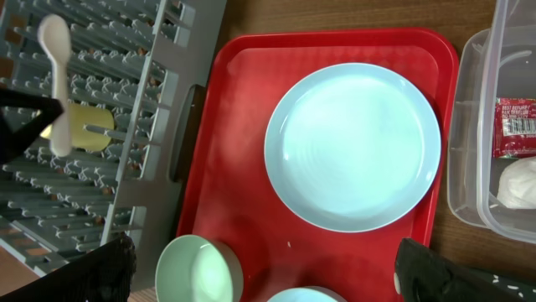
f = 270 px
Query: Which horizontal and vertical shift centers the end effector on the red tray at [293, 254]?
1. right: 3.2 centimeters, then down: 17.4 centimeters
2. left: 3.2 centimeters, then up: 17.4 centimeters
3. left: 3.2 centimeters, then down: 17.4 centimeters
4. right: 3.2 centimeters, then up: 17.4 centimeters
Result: 1
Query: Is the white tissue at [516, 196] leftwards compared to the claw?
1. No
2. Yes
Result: 1
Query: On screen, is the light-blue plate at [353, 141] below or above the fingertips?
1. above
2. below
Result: 1
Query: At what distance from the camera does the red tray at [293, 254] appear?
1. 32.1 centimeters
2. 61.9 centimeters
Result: 1
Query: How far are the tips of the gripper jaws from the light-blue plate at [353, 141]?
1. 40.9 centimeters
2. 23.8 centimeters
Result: 2
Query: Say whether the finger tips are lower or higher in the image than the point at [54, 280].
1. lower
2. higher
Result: 2
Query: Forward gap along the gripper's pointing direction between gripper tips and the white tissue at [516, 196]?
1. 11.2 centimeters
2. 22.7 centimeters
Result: 1
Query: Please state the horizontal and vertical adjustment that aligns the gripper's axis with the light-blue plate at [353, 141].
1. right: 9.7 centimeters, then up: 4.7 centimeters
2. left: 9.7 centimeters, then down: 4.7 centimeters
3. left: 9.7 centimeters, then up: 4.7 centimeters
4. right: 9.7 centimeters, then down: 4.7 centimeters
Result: 4
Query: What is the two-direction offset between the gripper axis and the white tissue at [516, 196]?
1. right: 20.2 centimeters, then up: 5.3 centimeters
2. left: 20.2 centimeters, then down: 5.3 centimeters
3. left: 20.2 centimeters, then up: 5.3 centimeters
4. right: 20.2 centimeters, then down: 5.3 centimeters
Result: 4
